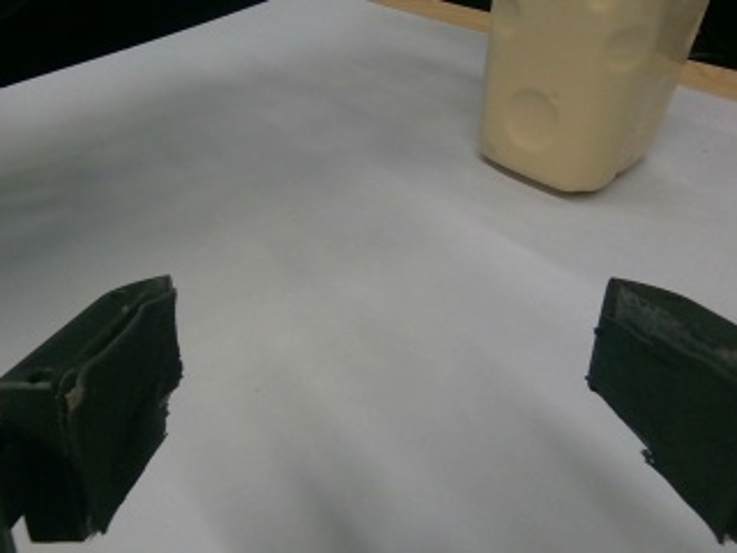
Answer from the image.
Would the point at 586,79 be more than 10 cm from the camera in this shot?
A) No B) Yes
B) Yes
